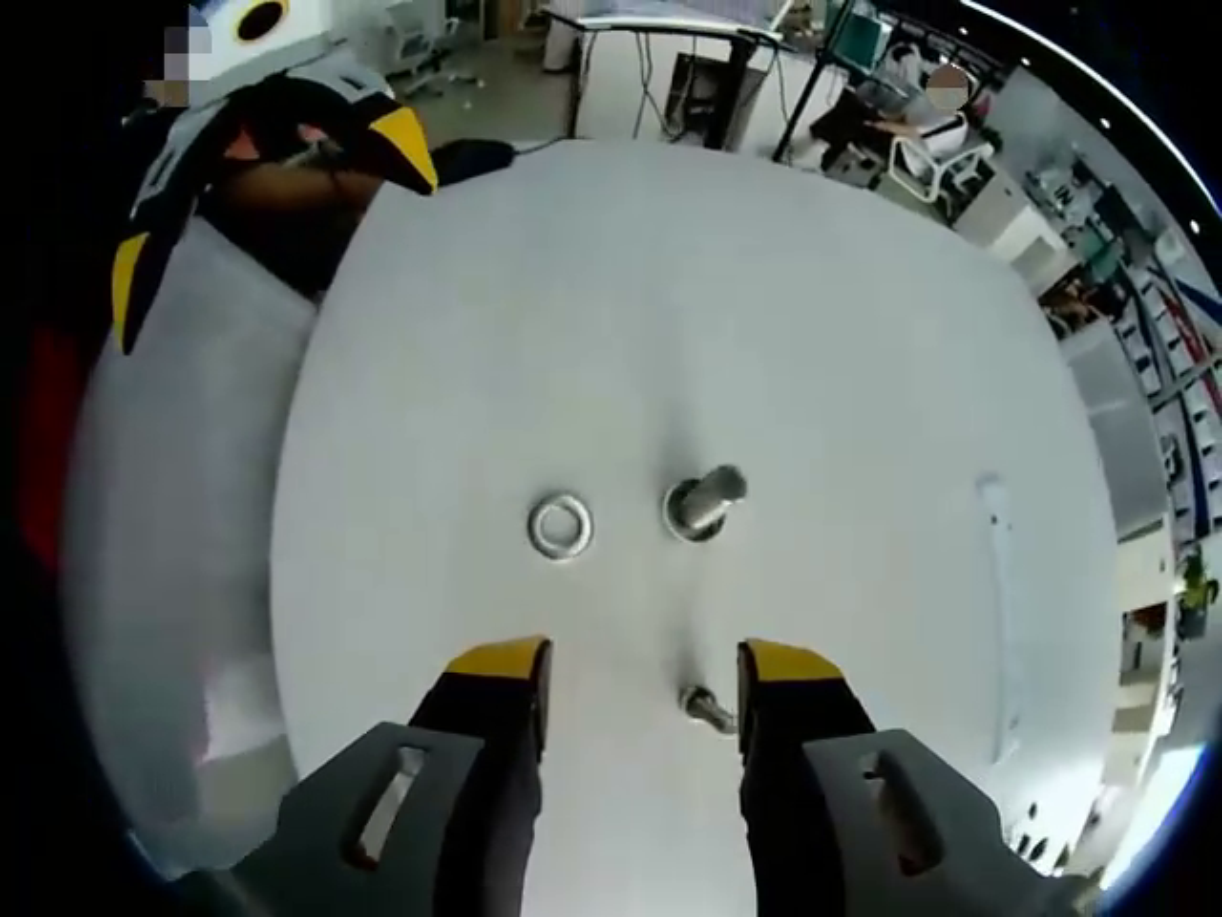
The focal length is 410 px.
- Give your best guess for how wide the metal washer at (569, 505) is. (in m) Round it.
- The metal washer at (569, 505): about 0.03 metres.
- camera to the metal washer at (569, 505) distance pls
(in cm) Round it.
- Depth: 22 centimetres.
